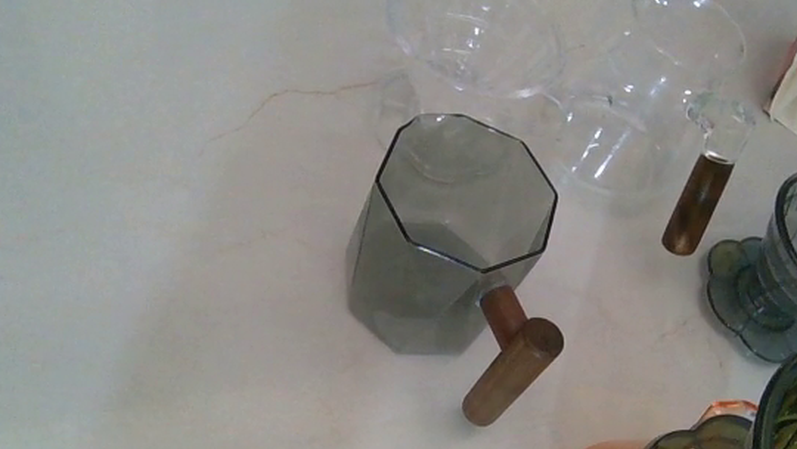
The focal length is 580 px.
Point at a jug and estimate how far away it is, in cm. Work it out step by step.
Position in the image: (455, 223)
Opposite edges: (378, 175), (562, 341)
Size in pixels = sqrt((562 - 378)**2 + (341 - 175)**2) = 248 px
Real size ~ 10.4 cm
Distance from the camera = focal length * real size / size in pixels = 580 * 10.4 / 248 = 24.3 cm
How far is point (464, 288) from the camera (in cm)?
25.4
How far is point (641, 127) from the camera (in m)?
0.450
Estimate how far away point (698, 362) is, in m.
0.370
